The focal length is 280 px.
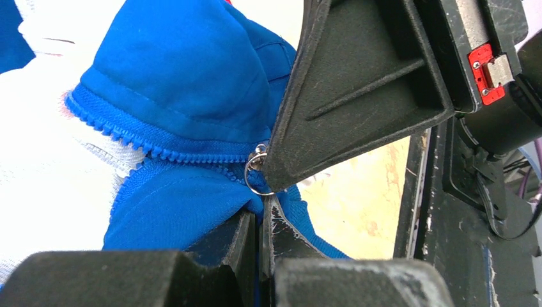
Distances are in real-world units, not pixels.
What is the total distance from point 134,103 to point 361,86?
87mm

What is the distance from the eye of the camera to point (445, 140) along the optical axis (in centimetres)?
29.9

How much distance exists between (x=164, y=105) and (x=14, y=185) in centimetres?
10.5

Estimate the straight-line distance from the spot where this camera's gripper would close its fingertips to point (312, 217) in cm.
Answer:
6.4

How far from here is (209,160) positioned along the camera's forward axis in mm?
117

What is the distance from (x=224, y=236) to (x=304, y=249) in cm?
2.6

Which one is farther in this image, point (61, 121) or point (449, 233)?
point (449, 233)

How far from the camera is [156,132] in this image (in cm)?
10.5

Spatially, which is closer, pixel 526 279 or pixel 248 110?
pixel 248 110

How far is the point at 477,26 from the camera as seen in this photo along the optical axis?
0.087 m

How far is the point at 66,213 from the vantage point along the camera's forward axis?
14.4cm

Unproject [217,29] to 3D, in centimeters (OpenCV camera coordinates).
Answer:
(-2.3, -5.1, 10.9)

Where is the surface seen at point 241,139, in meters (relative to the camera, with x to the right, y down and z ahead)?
(-0.015, -0.008, 0.126)

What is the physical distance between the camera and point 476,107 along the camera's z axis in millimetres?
94

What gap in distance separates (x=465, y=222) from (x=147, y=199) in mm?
272

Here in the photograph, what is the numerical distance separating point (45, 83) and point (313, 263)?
0.600 ft

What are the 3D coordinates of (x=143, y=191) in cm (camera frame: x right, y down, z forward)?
(-5.2, 1.4, 10.9)

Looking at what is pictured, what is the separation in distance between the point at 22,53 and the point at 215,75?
0.147 m

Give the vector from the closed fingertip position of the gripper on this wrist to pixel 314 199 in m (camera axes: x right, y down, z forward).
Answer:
(0.038, 0.008, 0.058)

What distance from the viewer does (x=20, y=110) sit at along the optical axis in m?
0.148

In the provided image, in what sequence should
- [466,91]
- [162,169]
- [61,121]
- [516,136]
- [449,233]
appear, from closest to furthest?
[466,91]
[162,169]
[61,121]
[449,233]
[516,136]

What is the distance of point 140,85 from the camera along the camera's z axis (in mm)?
101

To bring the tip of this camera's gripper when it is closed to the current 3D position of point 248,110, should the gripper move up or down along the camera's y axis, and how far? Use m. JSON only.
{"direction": "up", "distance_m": 0.046}

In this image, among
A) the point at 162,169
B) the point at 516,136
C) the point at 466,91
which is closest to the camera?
the point at 466,91

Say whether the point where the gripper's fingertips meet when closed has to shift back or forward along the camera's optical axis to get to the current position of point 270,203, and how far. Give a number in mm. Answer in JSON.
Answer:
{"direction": "back", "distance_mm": 22}

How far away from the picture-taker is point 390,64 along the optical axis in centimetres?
10.7

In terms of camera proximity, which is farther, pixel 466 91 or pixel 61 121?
pixel 61 121
